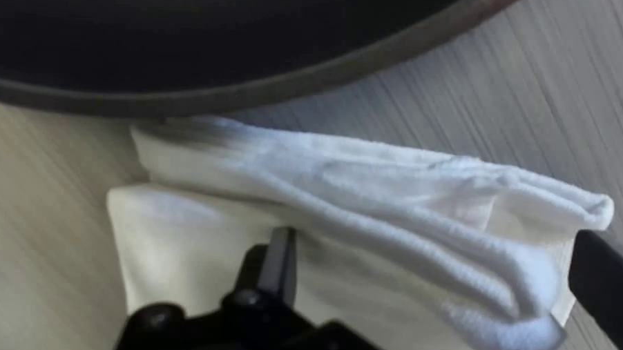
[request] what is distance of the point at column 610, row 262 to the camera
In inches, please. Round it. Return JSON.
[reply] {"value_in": 5}
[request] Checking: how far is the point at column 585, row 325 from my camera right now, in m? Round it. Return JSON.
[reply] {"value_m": 0.20}
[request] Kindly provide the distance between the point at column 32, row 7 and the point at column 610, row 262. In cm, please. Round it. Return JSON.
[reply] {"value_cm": 17}
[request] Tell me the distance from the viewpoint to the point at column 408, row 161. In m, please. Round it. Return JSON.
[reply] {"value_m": 0.17}
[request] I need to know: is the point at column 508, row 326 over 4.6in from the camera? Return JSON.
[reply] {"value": true}
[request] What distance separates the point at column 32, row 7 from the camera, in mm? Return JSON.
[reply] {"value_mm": 144}
